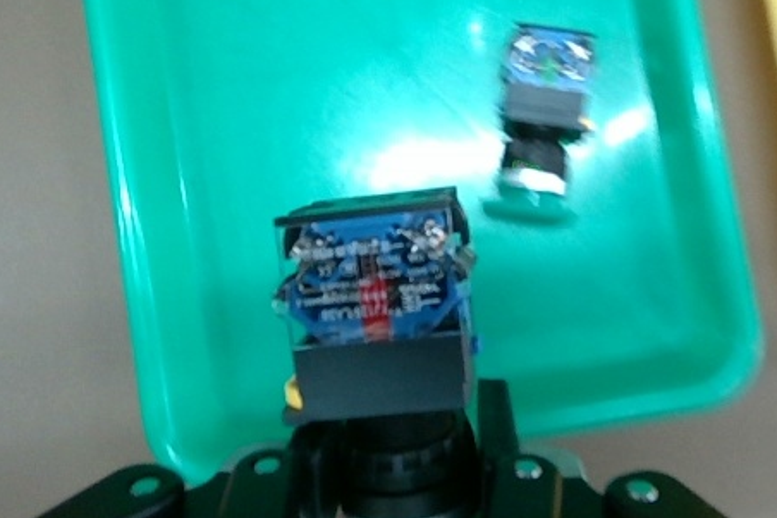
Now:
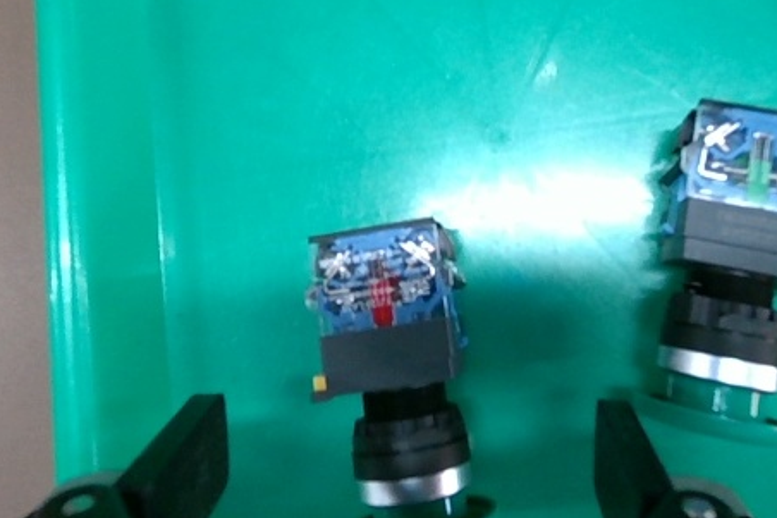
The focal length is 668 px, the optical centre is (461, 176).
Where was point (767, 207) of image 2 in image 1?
[555, 87]
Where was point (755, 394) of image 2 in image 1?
[551, 196]
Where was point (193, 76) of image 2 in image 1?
[189, 20]
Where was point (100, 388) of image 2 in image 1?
[149, 223]
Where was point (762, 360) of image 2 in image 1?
[553, 176]
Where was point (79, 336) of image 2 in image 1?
[134, 190]
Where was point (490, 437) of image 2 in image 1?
hidden
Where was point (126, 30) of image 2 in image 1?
out of view
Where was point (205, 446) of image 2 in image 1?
on the gripper
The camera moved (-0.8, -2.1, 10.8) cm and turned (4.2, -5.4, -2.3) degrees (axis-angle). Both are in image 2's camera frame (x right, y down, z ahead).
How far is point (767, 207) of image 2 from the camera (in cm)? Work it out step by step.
Same point in image 1: (555, 87)
Lens distortion: small
Corrected for the turn = (555, 87) rotated by (-4.2, 5.4, 2.3) degrees = (622, 140)
Parallax in x = 622 − 767 = -145 px
Pixels from centre = 622 − 461 = 161 px
Depth = (focal length × move right − pixels from centre × move ahead) ÷ parallax = (668 × (-0.8) − 161 × 10.8) ÷ (-145) = (-534.4 − 1738.8) ÷ (-145) = -2273.2 ÷ (-145) = 15.7 cm
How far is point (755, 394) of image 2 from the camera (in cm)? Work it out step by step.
Same point in image 1: (551, 196)
Lens distortion: small
Corrected for the turn = (551, 196) rotated by (-4.2, 5.4, 2.3) degrees = (615, 251)
Parallax in y = 251 − 394 = -143 px
Pixels from centre = 251 − 176 = 75 px
Depth = (focal length × move down − pixels from centre × move ahead) ÷ parallax = (668 × (-2.1) − 75 × 10.8) ÷ (-143) = (-1402.8 − 810) ÷ (-143) = -2212.8 ÷ (-143) = 15.5 cm
